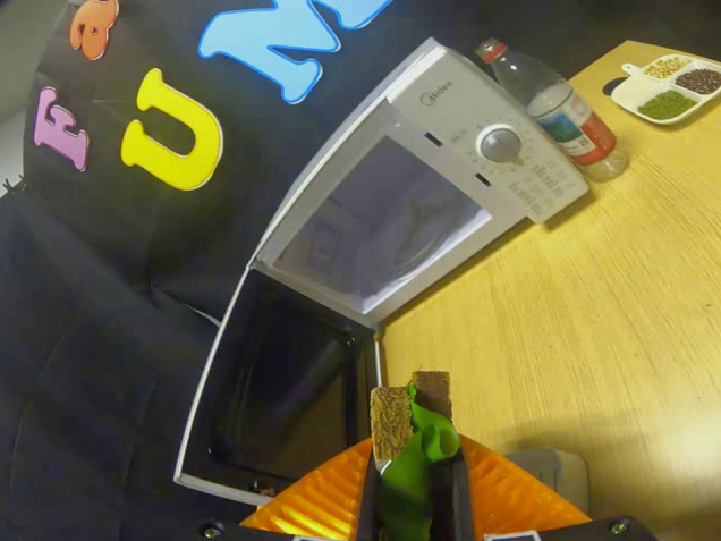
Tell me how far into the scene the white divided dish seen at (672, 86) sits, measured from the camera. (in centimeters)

Approx. 27.8 centimetres.

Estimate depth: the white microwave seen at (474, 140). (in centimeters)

Approx. 31.3 centimetres.

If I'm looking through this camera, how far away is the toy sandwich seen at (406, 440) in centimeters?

Approx. 11.8 centimetres.

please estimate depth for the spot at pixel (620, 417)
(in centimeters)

Approx. 20.0 centimetres.

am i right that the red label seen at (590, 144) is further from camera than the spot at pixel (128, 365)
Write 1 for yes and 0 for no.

0

